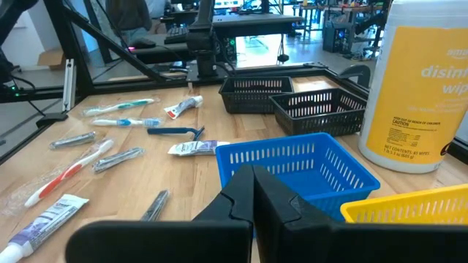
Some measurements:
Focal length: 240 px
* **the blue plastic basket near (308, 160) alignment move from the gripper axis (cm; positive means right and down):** (9, 9)
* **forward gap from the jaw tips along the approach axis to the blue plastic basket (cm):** 20
